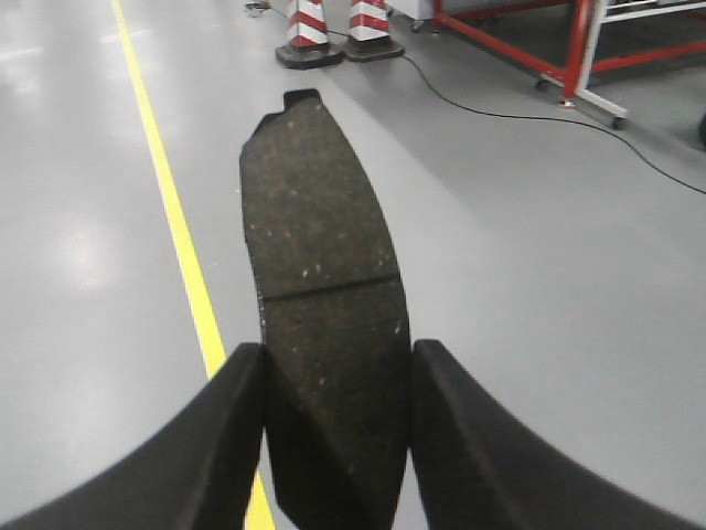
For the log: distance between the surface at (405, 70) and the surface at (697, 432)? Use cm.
I get 239.3 cm.

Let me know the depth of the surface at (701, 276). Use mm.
Close to 1609 mm.

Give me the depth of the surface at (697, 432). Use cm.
Estimated at 120.5 cm.

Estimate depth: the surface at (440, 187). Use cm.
Looks like 208.2 cm.

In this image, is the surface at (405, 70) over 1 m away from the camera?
Yes

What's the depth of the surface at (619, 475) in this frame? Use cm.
That's 113.7 cm.

